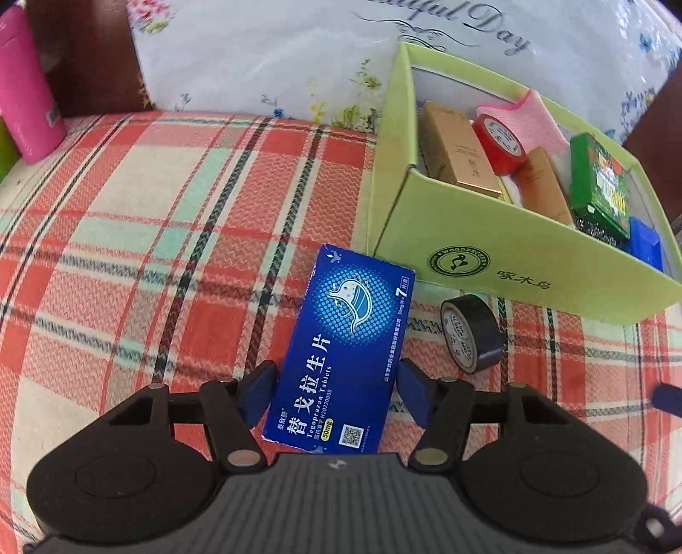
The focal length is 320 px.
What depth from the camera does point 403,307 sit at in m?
0.164

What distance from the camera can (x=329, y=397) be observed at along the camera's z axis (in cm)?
14.4

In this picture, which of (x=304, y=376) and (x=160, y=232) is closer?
(x=304, y=376)

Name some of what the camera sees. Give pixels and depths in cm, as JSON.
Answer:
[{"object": "black tape roll", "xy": [471, 333], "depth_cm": 15.7}, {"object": "red tape roll", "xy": [501, 143], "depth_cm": 18.1}, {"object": "blue tablet box", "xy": [341, 354], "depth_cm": 15.2}, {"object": "plaid-covered desk", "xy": [149, 239], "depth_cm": 18.3}]

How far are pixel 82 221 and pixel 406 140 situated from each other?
231mm

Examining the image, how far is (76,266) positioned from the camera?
0.165m

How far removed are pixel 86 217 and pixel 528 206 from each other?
0.322 meters

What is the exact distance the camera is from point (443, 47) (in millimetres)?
182

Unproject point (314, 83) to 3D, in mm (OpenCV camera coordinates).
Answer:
(-18, -176, 230)

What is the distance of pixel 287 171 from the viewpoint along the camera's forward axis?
220mm

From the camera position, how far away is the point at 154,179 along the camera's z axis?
20.4cm

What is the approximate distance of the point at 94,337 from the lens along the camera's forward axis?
151 mm

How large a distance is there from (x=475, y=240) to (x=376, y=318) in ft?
0.211

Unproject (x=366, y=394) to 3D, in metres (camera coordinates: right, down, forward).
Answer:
(0.014, 0.051, 0.146)

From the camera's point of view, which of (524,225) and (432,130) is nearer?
(524,225)

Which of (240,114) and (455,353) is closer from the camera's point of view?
(455,353)

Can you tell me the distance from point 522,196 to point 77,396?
0.319m

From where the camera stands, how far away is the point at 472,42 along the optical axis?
17.1 centimetres
